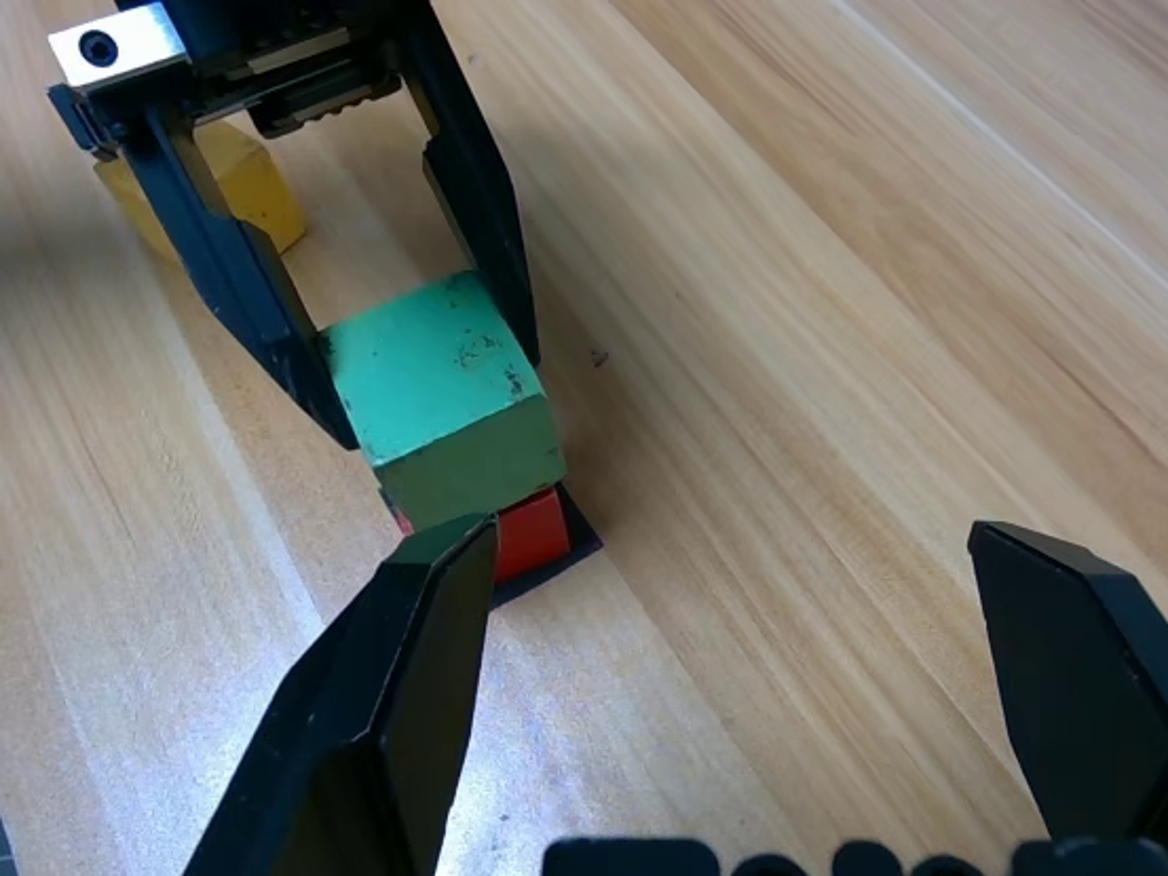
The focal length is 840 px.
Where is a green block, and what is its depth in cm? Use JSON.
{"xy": [434, 378], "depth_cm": 18.2}
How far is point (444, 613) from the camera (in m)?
0.102
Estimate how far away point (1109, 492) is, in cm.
26.4
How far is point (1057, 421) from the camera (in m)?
0.276
